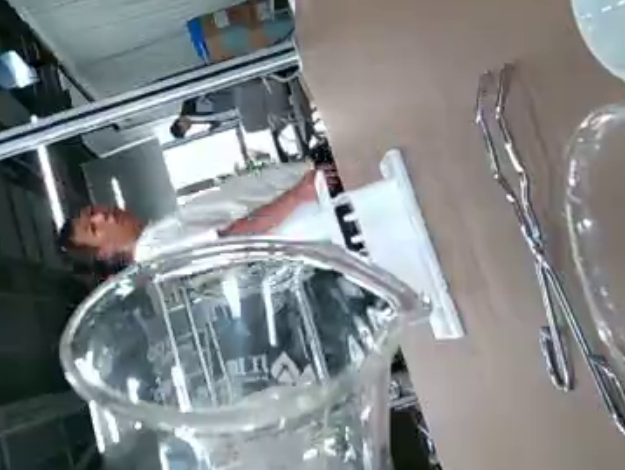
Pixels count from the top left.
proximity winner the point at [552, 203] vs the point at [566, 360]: The point at [552, 203]
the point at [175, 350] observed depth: 6.0 in
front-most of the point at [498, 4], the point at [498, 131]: The point at [498, 4]
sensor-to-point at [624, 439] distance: 16.7 in
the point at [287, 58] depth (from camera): 51.6 in
